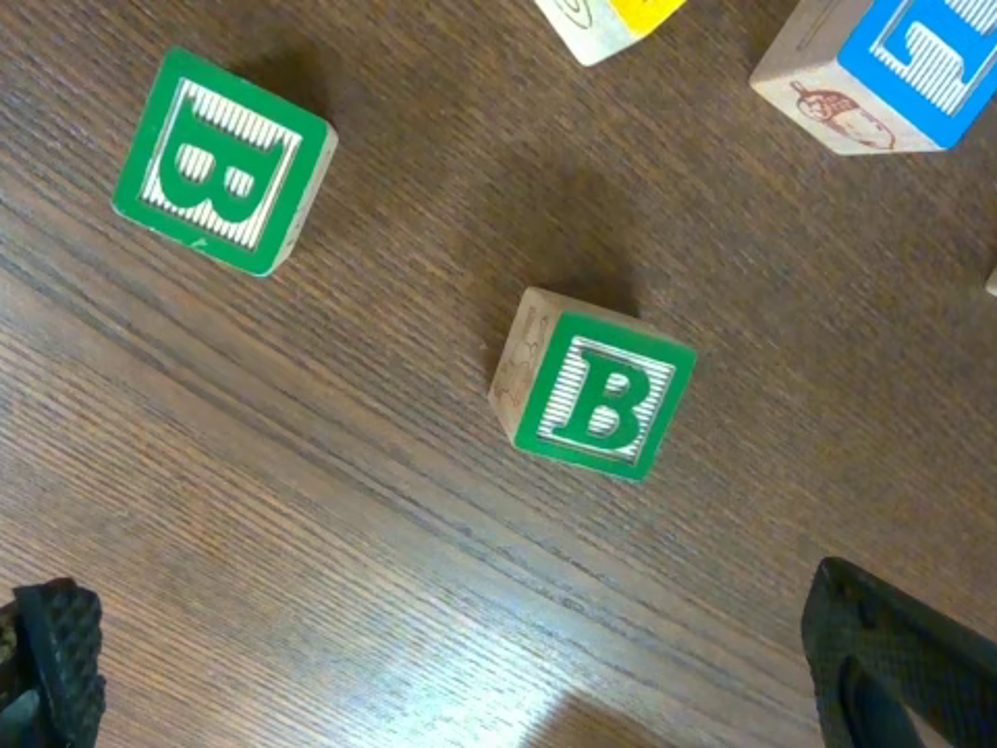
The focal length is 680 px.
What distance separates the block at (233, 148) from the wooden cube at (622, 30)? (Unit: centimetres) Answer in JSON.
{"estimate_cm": 7.2}
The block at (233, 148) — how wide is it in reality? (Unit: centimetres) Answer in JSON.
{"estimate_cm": 3.1}
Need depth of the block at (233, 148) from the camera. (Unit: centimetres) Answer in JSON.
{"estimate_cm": 11.7}
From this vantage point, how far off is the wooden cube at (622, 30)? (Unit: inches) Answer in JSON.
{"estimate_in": 4.7}
